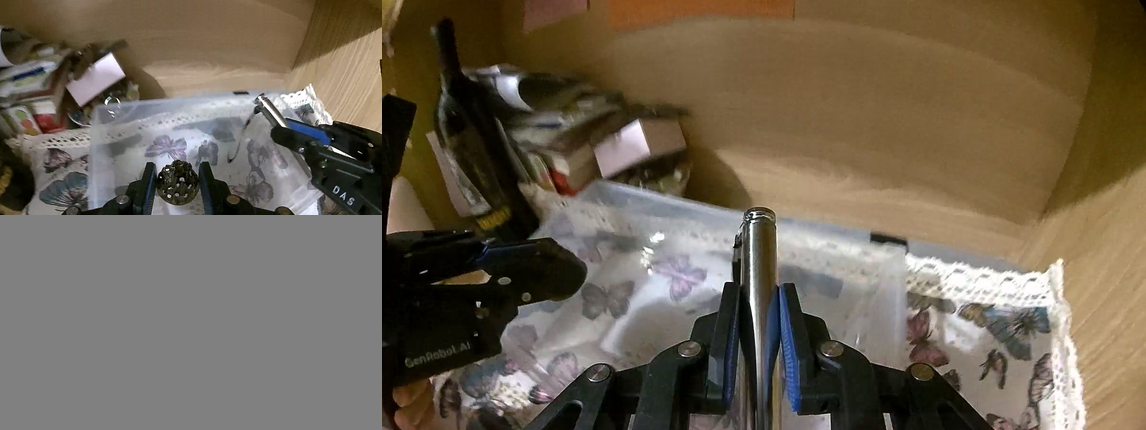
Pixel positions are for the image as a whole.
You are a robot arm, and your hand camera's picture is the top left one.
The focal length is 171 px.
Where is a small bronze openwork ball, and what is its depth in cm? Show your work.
Position in the image: (178, 182)
Opposite edges: (158, 195), (196, 173)
Span in the image = sqrt((196 - 158)**2 + (195 - 173)**2) = 44 px
Physical span ~ 3.0 cm
Distance from the camera = focal length * physical span / span in the image = 171 * 3.0 / 44 = 11.7 cm
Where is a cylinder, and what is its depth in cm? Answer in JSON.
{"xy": [267, 106], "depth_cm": 15.7}
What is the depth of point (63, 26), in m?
0.173
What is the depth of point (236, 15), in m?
0.248
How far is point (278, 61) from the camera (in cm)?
35.7
